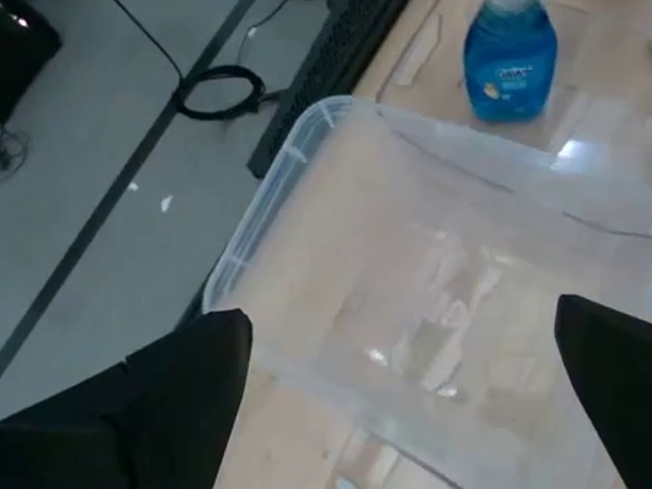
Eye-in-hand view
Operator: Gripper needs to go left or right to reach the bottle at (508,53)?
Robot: right
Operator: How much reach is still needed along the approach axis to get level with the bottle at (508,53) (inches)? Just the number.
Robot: 11.8
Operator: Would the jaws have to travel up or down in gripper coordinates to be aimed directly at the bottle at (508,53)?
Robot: up
